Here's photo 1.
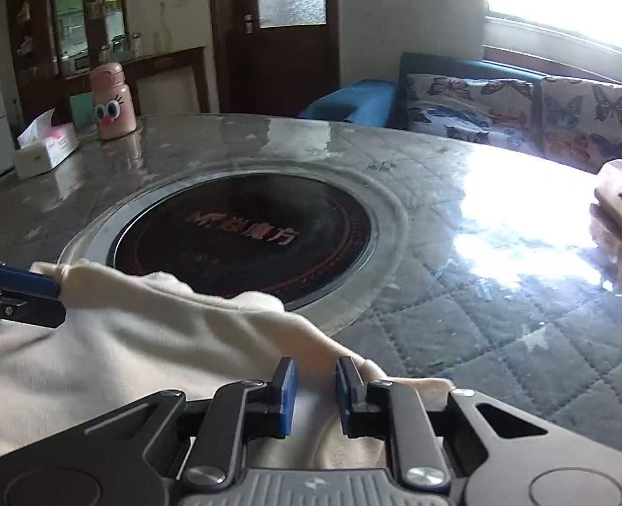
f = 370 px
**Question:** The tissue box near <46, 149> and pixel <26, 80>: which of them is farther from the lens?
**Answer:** pixel <26, 80>

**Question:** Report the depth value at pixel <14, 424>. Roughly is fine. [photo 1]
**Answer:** 118 mm

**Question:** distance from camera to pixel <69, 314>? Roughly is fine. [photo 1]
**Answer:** 202 mm

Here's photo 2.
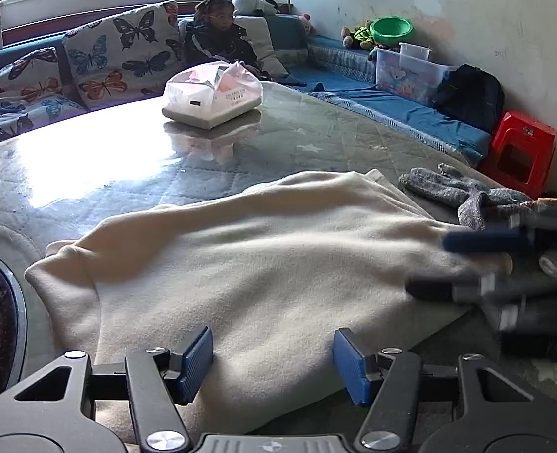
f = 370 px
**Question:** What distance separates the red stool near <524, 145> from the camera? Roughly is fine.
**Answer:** 1401 mm

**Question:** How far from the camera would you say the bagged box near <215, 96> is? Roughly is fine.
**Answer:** 417 mm

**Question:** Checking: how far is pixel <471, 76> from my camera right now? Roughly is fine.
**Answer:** 1586 mm

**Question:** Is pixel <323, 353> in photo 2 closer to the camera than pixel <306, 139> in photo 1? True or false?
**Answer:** true

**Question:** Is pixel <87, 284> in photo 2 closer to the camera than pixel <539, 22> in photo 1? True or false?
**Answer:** true

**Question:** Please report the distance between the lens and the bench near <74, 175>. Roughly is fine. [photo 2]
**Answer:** 323 mm

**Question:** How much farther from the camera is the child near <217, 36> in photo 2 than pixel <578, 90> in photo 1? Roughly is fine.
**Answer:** 417 mm

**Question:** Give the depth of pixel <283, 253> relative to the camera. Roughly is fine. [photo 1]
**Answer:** 285 mm

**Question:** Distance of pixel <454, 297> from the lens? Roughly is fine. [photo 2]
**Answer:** 158 mm

